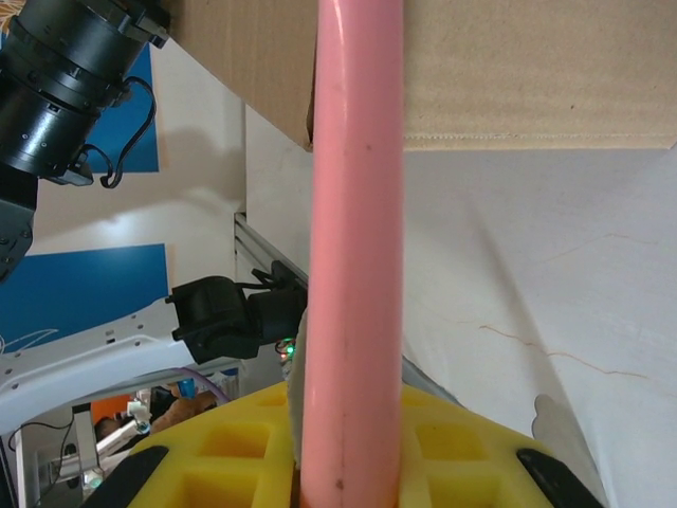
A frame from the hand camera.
Q1. Compare the depth of the spot at 439,340 and the spot at 490,303. Which is farther? Answer in a sentence.
A1. Between the spot at 490,303 and the spot at 439,340, the one that lies farther from the camera is the spot at 439,340.

Q2. Distance between the spot at 379,193 and the spot at 72,217 please
Give it in meters. Answer in a sentence.
A2. The vector from the spot at 379,193 to the spot at 72,217 has a length of 0.704 m.

Q3. How far is the spot at 349,167 from me, looking through this camera? Give it in meters. Answer in a sentence.
A3. The spot at 349,167 is at a depth of 0.061 m.

Q4. how far is the spot at 349,167 from the spot at 608,262 in real life
Give it in meters. Answer in a sentence.
A4. The estimated distance from the spot at 349,167 to the spot at 608,262 is 0.184 m.

Q5. Estimate how far from the lens the spot at 72,217 is. Give it in meters. Answer in a sentence.
A5. The photo places the spot at 72,217 at a depth of 0.632 m.

Q6. Is the spot at 608,262 or the spot at 63,176 the nearer one? Answer in a sentence.
A6. When the spot at 608,262 and the spot at 63,176 are compared by distance to the camera, the closer is the spot at 608,262.

Q7. How far from the camera would you say the spot at 379,193 is? Give it in meters. Answer in a sentence.
A7. The spot at 379,193 lies at roughly 0.062 m from the camera.

